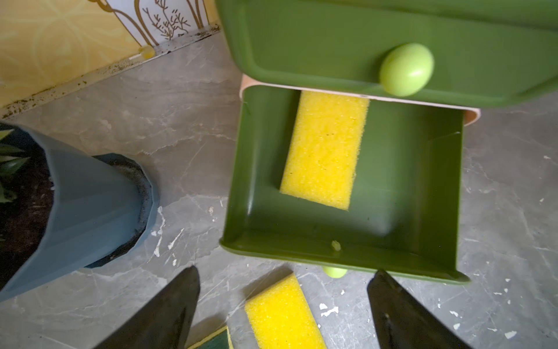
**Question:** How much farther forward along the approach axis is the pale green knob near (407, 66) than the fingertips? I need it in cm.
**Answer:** 4.5

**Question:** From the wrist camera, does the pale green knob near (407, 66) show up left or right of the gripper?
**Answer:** right

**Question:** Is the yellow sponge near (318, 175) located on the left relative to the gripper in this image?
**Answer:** no

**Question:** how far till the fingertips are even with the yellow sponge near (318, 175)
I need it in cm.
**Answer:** 10.6

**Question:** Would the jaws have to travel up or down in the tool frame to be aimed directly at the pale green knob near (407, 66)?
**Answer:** up

